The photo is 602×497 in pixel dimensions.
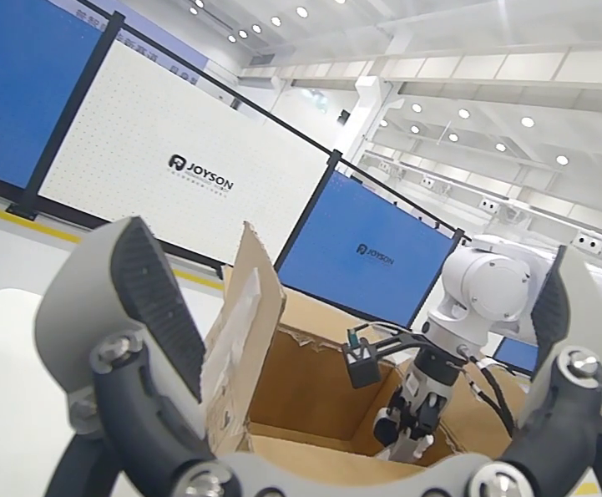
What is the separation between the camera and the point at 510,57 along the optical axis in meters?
6.715

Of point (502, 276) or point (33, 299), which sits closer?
point (502, 276)

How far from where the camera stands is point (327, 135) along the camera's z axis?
7868 millimetres

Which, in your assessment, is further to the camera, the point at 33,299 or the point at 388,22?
the point at 388,22

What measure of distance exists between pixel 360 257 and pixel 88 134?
1.999m

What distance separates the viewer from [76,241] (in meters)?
2.318

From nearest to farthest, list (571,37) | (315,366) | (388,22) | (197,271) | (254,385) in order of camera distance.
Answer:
(254,385)
(315,366)
(197,271)
(571,37)
(388,22)

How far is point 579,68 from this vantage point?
594.8cm

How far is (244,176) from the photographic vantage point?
264.0 centimetres

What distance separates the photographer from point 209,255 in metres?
2.761

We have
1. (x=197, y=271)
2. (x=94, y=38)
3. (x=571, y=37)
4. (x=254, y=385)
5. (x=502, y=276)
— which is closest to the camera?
(x=254, y=385)

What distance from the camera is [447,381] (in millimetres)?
464

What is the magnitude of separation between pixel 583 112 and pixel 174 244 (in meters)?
7.029

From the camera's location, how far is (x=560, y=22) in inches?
235.72

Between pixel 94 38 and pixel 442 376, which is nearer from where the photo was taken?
pixel 442 376

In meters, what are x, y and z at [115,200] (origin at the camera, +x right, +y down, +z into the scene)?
(-1.076, -0.284, 2.446)

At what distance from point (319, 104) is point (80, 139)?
626.7 centimetres

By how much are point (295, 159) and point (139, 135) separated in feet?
3.153

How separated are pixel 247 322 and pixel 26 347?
1.144ft

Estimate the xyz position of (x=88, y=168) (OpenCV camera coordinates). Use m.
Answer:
(-1.179, -0.448, 2.337)

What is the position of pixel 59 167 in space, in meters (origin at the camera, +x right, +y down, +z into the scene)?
(-1.311, -0.442, 2.292)

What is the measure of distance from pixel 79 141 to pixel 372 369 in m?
2.341

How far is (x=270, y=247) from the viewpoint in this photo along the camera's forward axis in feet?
9.484
